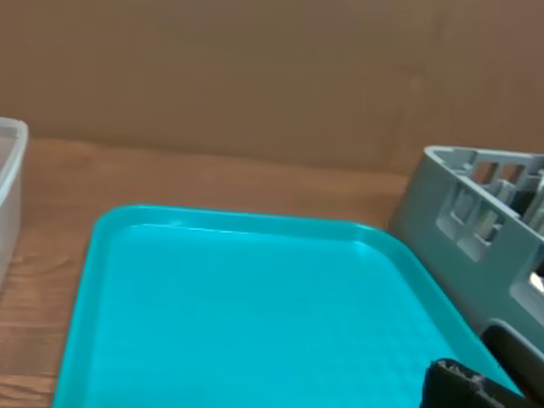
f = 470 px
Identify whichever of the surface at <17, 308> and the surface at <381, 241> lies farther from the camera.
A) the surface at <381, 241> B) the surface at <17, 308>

A)

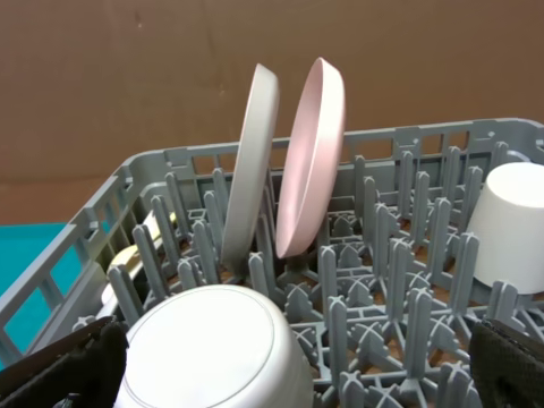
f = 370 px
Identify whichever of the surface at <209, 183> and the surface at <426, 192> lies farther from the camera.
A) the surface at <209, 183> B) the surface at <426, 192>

A)

